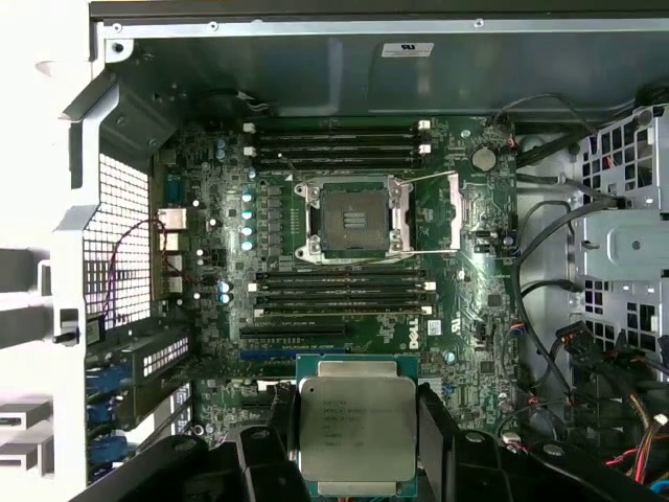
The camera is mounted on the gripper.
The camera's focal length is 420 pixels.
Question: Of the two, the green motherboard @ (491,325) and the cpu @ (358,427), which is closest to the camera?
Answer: The cpu

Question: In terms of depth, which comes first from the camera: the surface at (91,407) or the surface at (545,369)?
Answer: The surface at (91,407)

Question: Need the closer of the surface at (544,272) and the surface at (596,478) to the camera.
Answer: The surface at (596,478)

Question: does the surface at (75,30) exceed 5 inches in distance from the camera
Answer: Yes

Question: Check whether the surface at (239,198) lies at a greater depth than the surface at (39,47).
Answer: Yes

